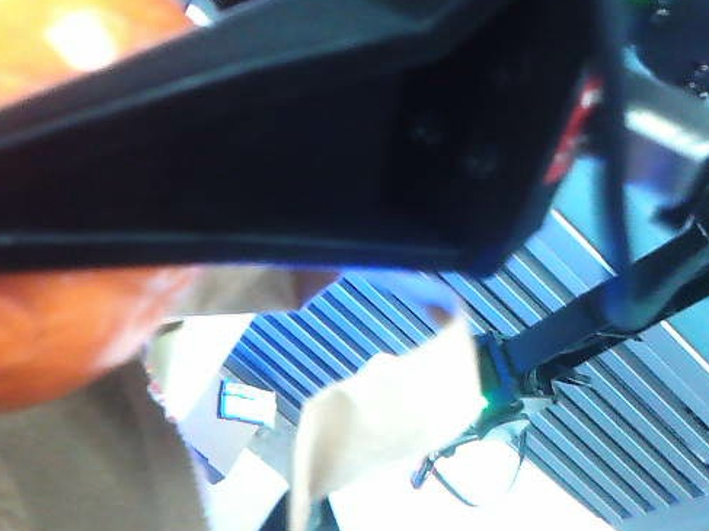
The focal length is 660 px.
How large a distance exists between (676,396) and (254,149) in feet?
4.078

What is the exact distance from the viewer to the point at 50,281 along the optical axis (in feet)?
0.266

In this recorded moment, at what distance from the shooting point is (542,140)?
9.7 centimetres

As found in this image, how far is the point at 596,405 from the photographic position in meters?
1.244

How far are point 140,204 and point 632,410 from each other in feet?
4.213

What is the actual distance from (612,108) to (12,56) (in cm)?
7.7

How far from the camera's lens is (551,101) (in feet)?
0.305

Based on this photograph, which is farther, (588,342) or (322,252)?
(588,342)

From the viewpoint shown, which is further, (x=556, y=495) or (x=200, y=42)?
(x=556, y=495)

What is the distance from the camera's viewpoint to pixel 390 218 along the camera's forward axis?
0.361 feet

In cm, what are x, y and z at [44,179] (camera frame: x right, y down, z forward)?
(-3.2, -0.9, 6.8)

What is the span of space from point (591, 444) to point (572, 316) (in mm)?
880

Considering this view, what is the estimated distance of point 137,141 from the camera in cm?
7.1

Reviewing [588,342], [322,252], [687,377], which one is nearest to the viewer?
[322,252]

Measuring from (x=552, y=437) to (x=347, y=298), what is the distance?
49.4 centimetres

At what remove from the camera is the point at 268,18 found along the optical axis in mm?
76

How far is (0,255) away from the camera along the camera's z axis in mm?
70

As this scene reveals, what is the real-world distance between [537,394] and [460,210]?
464mm

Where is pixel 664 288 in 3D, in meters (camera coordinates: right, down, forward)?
(0.211, 0.016, 0.448)

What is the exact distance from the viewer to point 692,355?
1.114 metres

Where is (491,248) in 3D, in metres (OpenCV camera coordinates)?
(0.023, -0.003, 0.110)

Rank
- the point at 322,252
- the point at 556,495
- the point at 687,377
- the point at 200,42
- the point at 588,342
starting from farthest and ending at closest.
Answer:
1. the point at 687,377
2. the point at 556,495
3. the point at 588,342
4. the point at 322,252
5. the point at 200,42
